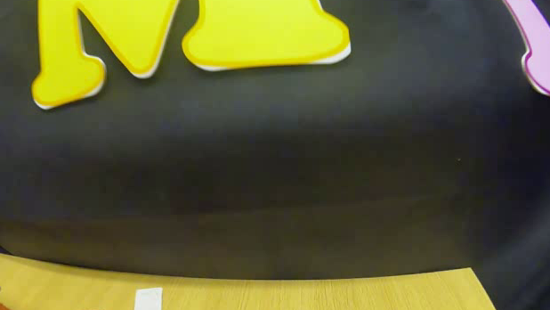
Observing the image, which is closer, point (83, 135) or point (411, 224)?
point (83, 135)

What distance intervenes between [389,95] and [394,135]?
4.7 cm

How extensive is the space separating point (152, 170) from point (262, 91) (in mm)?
155

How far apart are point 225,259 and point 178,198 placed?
0.143m

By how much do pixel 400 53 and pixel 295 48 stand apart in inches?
4.02

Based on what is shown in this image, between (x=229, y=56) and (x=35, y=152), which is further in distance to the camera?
(x=35, y=152)

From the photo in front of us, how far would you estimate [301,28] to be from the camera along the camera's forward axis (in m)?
0.238

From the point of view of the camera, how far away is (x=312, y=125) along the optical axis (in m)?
0.274

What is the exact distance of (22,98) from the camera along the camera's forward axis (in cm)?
26.3

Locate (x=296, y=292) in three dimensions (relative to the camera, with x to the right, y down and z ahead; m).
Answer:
(0.041, 0.238, 0.394)

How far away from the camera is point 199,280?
0.421m

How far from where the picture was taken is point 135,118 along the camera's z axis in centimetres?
27.0

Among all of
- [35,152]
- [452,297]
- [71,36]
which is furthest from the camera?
[452,297]

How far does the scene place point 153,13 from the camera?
23.2cm

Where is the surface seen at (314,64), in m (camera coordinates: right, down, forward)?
(0.038, -0.095, 0.249)

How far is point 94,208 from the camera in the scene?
0.324 m

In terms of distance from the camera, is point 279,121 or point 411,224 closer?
point 279,121

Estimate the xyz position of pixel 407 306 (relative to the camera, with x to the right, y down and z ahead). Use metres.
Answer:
(0.216, 0.243, 0.345)

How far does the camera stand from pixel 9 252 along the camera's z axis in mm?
446

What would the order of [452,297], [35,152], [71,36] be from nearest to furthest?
[71,36] → [35,152] → [452,297]

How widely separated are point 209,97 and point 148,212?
185 mm

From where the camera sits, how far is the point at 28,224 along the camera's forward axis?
0.351 metres

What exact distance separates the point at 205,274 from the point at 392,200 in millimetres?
317
